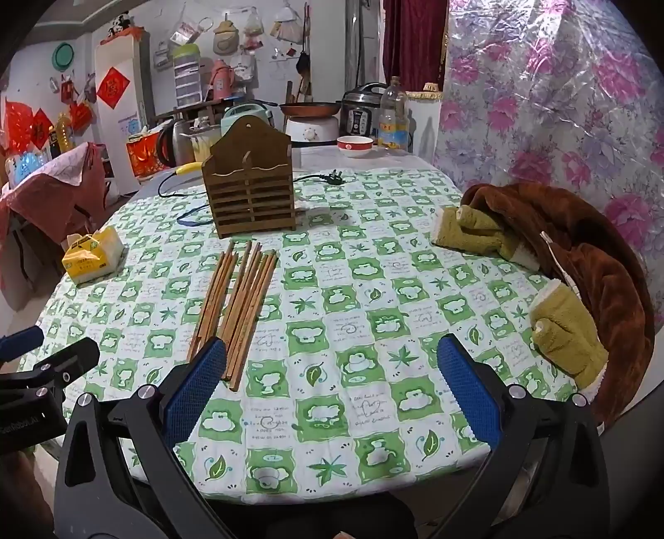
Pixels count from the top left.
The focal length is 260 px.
- Depth of the spot at pixel (190,117) from the viewer?
A) 62.4 cm B) 167.2 cm C) 102.2 cm
- B
- Guess how far the spot at pixel (247,80) is from the lens.
A) 64.6 cm B) 107.3 cm C) 178.3 cm
- C
- Please tell me the depth of the spot at pixel (491,107) as seen from the camera.
A) 95.2 cm B) 47.0 cm C) 192.8 cm D) 23.2 cm
- B
